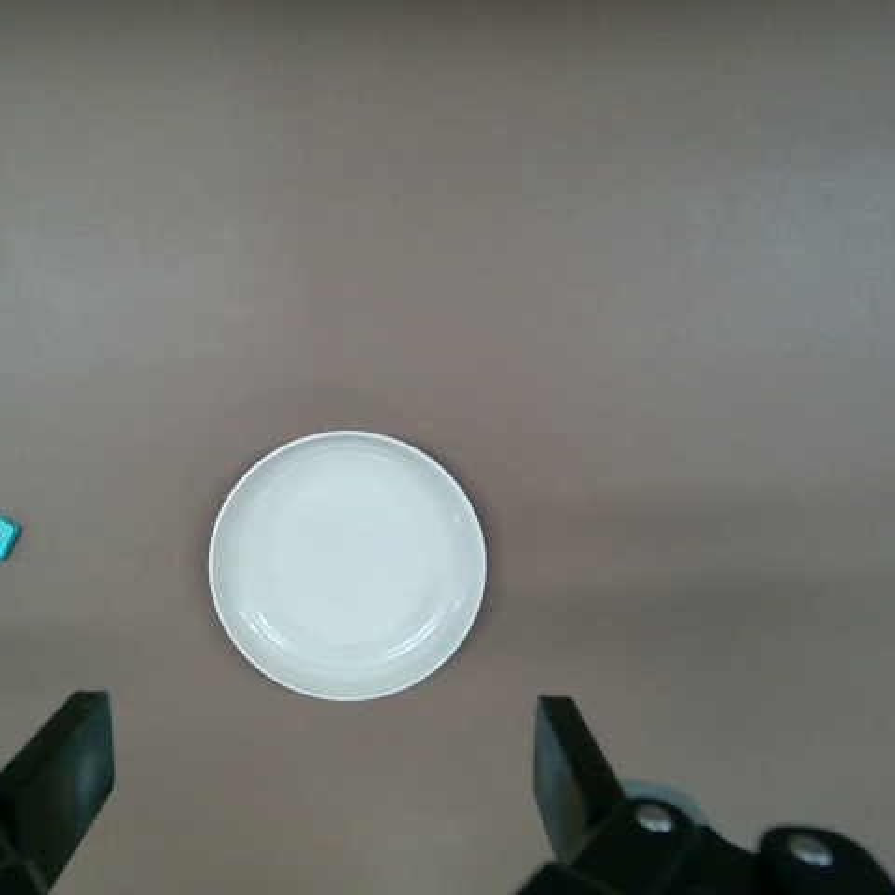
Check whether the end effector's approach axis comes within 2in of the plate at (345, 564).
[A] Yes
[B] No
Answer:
[B] No
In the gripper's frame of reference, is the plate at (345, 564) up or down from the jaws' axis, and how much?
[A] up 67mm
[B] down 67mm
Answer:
[B] down 67mm
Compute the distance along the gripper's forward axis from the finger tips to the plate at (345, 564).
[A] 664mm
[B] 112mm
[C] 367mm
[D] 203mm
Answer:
[C] 367mm
